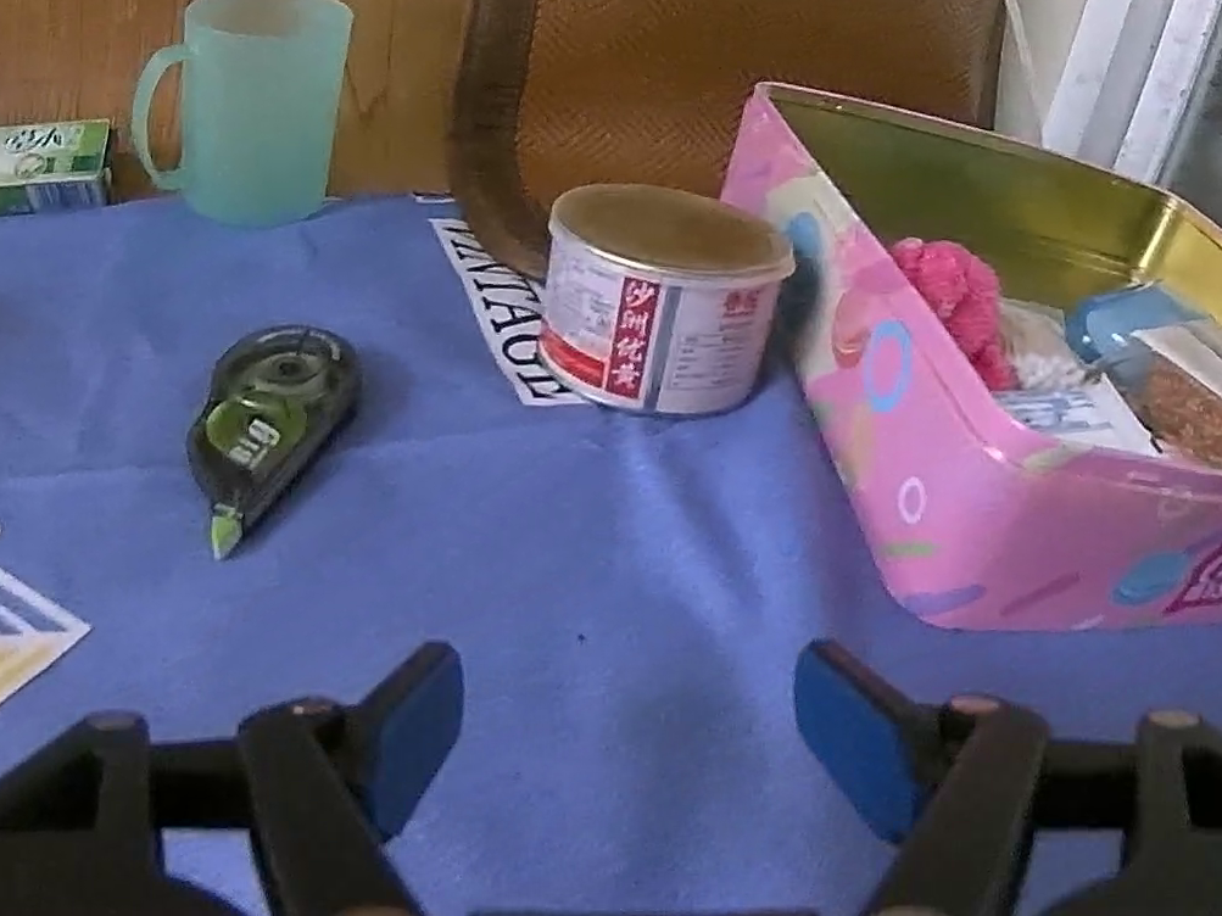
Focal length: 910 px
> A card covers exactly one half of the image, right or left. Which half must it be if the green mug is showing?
Right
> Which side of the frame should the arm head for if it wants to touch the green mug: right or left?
Left
